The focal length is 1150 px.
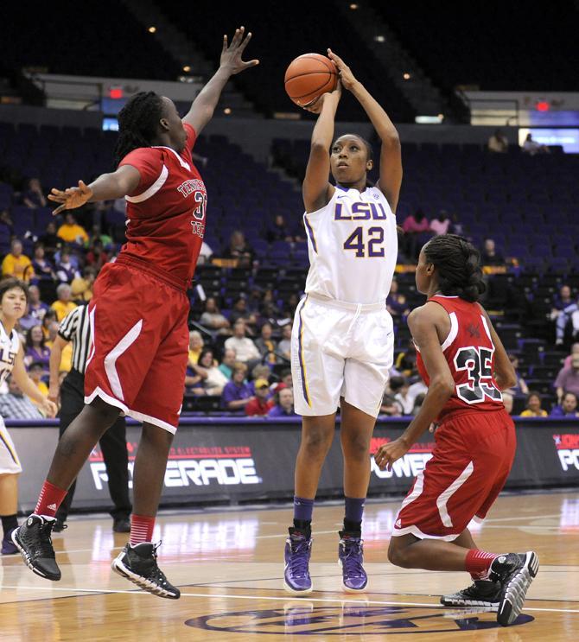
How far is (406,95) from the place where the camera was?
95.9 ft

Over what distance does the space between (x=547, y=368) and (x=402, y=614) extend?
14.4 metres

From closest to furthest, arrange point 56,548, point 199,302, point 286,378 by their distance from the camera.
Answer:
point 56,548
point 286,378
point 199,302

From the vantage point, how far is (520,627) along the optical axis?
4.38m

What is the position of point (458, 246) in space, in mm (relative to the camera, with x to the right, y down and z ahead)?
(752, -331, 5137)

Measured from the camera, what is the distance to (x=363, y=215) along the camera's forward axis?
18.8ft

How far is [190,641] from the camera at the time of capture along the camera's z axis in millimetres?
4109

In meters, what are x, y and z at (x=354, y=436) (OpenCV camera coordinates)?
(0.33, 0.58, 5.76)

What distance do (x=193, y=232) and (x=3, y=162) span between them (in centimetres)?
1654

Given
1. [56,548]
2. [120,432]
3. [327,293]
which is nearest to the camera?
[327,293]

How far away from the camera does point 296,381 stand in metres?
5.77

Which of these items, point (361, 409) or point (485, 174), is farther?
point (485, 174)

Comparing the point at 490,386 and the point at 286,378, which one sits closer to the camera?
the point at 490,386

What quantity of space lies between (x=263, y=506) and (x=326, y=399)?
18.7 feet

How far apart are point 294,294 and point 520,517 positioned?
8.69 m

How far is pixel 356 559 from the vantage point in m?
5.61

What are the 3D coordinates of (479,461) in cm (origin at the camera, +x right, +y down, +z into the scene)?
(80, 59, 484)

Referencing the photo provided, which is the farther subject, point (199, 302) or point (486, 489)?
point (199, 302)

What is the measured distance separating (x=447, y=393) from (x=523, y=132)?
2535cm

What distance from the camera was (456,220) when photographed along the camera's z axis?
2311 centimetres

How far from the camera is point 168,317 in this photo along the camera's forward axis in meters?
5.04

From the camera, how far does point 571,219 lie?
2455 cm

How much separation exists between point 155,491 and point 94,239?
12.9m
